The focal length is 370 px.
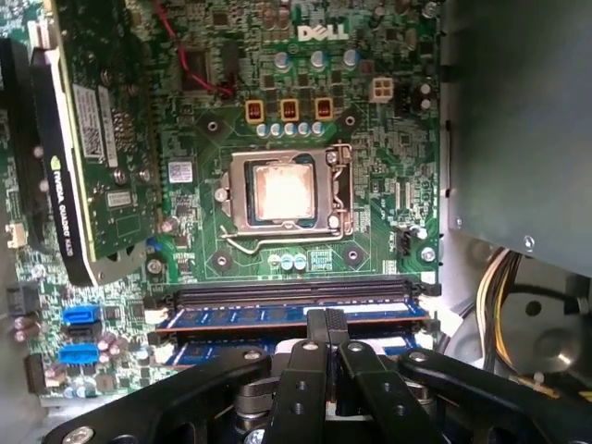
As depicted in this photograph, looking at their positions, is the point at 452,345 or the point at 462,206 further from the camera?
the point at 452,345

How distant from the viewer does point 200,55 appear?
7.62 inches

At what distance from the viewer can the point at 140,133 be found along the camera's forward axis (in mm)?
178

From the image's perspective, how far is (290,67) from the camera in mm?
196

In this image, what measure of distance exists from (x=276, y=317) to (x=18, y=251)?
15.4cm

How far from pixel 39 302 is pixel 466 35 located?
0.913 feet

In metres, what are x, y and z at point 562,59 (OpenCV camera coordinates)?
(0.089, -0.056, 0.121)

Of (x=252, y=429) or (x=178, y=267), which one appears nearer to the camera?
(x=252, y=429)

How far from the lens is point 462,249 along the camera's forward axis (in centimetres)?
22.0

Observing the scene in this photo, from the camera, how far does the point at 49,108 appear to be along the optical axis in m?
0.130

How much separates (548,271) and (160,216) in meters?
0.233

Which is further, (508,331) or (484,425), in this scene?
(508,331)

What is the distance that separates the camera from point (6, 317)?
20.0 cm

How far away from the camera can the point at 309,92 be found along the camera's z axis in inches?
7.75

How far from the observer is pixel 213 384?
0.097 meters

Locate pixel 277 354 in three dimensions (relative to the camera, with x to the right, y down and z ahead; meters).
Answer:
(-0.006, 0.045, 0.127)

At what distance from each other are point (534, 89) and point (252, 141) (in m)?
0.130
